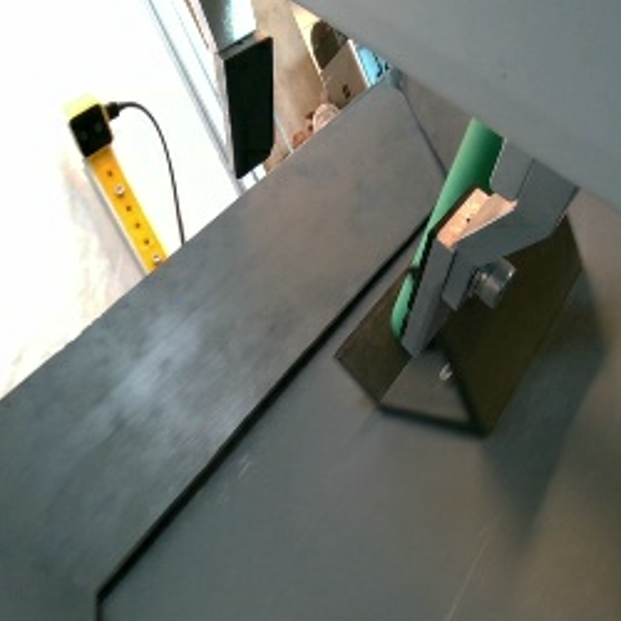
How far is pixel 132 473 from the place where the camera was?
1.133 ft

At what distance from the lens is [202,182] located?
0.588m

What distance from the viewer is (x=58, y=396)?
384mm

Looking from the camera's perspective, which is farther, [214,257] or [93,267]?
[93,267]

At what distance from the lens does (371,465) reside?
0.229m

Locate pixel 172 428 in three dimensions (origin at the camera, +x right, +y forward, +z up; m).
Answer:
(-0.130, 0.364, -0.084)

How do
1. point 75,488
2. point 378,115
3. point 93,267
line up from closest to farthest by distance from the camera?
point 75,488
point 93,267
point 378,115

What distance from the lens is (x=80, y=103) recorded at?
1.497 ft

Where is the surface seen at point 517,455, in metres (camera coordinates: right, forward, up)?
(0.092, 0.174, -0.049)

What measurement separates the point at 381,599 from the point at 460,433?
0.077 m

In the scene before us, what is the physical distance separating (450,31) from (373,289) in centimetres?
35.2

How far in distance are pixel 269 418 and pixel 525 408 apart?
0.751ft

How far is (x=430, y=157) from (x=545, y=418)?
0.422m

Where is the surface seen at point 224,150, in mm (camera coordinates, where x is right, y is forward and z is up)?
(-130, 586, 182)

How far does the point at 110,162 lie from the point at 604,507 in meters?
0.550

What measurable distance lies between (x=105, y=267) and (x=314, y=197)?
29.6 centimetres

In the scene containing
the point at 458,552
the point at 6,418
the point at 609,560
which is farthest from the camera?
the point at 6,418

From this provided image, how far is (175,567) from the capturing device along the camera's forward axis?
0.277 m

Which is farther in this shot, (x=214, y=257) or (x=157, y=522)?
(x=214, y=257)

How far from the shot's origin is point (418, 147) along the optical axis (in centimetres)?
55.9

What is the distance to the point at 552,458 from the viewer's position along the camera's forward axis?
16.3 cm

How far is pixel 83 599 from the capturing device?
292 mm

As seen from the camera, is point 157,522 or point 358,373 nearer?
point 358,373
